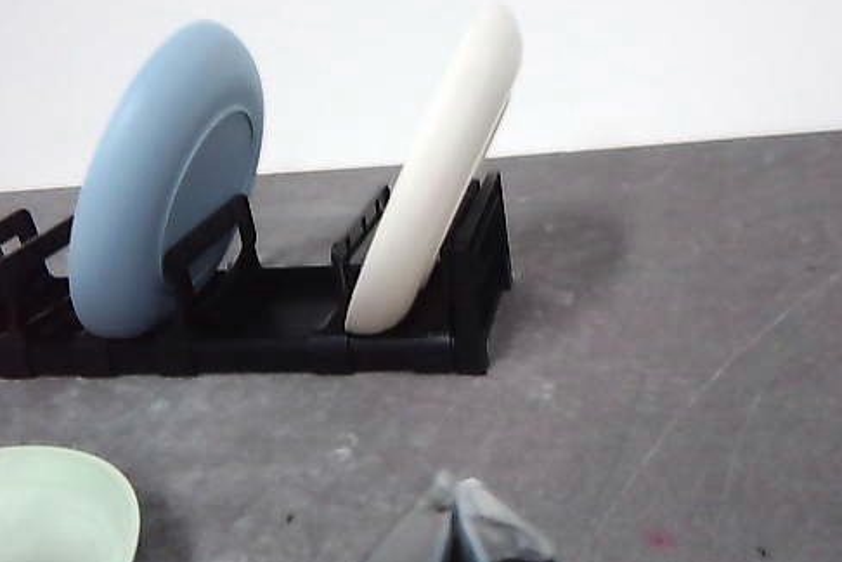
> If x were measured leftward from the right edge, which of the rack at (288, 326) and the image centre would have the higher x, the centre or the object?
The object
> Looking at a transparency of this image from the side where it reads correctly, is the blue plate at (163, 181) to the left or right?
Left
